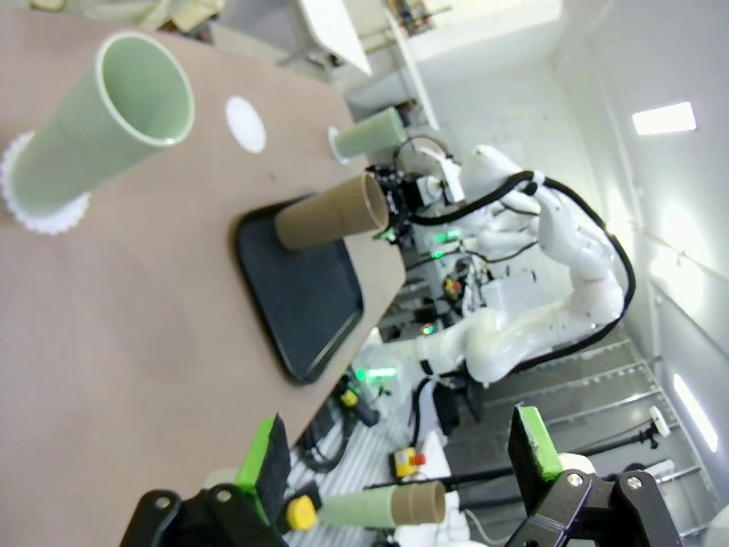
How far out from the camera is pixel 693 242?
2.760 meters

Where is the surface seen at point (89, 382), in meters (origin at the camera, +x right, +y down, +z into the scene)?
(-0.232, 0.086, 0.288)

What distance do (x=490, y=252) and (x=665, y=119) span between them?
2.097 m

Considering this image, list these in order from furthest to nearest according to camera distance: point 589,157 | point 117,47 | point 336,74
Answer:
point 589,157
point 336,74
point 117,47

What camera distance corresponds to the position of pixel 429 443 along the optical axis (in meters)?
1.293

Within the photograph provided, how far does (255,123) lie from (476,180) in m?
0.414

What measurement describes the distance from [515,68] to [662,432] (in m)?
5.328

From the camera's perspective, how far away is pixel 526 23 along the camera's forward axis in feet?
11.372

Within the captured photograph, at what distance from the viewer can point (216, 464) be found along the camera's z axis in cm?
39.5

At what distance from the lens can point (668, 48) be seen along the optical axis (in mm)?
2240

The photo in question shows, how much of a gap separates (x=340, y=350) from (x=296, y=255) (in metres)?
0.184

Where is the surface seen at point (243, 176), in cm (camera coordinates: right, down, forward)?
(-17.8, -15.2, 57.9)

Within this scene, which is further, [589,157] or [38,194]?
[589,157]

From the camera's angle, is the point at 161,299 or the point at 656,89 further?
the point at 656,89

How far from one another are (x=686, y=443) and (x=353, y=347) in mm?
3602

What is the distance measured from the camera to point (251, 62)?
677mm

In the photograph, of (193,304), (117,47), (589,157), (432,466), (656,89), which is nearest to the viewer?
(117,47)

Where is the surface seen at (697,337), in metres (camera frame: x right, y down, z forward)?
(2.992, 0.520, 2.828)

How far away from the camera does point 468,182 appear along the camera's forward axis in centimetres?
75.2

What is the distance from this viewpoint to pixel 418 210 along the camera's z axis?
76.6 cm

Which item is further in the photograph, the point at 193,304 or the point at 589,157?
the point at 589,157

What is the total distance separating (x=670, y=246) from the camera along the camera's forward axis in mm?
3158

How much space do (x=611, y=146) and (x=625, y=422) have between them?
3007 mm
